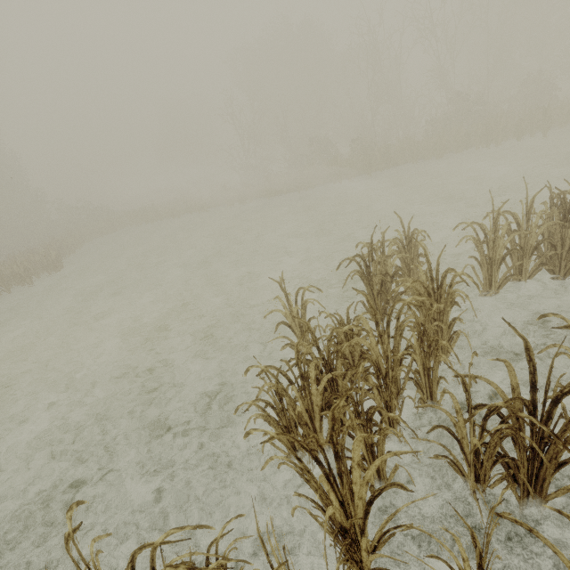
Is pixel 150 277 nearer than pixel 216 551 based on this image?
No

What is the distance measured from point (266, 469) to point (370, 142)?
2696 cm

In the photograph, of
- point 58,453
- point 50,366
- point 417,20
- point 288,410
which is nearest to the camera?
point 288,410

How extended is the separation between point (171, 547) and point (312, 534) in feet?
5.20

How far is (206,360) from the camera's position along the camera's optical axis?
6180 millimetres

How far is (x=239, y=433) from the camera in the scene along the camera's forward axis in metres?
4.24

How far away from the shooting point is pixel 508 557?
236cm

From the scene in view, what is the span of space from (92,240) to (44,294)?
66.4 ft

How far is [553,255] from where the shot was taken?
4.97 m

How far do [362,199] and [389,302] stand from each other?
11.5 metres

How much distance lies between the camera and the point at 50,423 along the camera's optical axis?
5695 millimetres

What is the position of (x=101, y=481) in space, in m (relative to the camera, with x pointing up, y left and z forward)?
(-2.86, 2.66, 4.15)

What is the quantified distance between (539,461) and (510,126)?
24.4m

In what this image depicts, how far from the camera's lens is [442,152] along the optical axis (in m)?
19.8

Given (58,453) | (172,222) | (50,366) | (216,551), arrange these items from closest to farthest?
(216,551)
(58,453)
(50,366)
(172,222)

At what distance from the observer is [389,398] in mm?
3047

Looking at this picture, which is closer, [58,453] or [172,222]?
[58,453]

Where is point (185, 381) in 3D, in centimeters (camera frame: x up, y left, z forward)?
(-194, 199, 571)

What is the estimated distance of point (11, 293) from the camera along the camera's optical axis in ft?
56.2

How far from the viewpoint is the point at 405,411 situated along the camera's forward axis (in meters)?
3.81

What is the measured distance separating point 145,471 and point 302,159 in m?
33.3

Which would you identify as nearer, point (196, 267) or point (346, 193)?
point (196, 267)

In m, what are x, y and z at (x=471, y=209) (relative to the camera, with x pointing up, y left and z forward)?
(2.63, -6.52, 9.95)
